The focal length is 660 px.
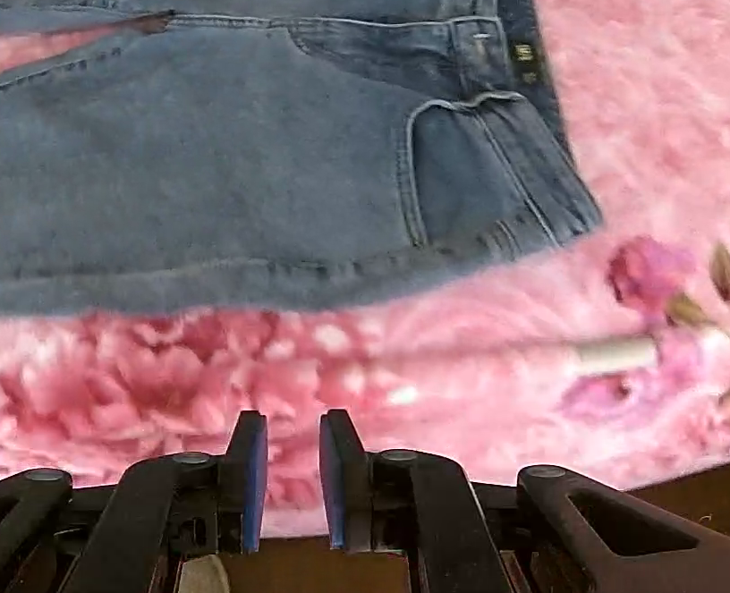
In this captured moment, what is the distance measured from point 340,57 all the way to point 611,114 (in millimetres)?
197

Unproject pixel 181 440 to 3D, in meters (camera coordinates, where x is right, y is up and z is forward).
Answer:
(-0.105, -0.085, 0.372)

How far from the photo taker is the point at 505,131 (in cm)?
40.7

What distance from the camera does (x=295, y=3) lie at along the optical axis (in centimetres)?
47.5

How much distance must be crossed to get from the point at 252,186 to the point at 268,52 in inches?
4.46

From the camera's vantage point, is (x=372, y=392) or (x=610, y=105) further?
(x=610, y=105)

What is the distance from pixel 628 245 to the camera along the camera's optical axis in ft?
1.285

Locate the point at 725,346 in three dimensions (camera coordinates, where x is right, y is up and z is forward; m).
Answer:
(0.221, -0.032, 0.364)

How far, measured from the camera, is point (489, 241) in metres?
0.374

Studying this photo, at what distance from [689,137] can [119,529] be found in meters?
0.461

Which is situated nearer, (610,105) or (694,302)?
(694,302)

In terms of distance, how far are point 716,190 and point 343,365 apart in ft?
0.903

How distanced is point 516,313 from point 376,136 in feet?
0.469

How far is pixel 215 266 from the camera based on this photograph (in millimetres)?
381

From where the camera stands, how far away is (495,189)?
0.388 m

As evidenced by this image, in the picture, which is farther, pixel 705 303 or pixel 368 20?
pixel 368 20

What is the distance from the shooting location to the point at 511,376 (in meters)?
0.367

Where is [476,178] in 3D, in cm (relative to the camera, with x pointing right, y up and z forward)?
(6.7, 7.0, 39.3)

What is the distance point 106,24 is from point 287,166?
232mm

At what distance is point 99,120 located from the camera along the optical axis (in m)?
0.434

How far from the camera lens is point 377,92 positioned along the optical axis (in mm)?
433
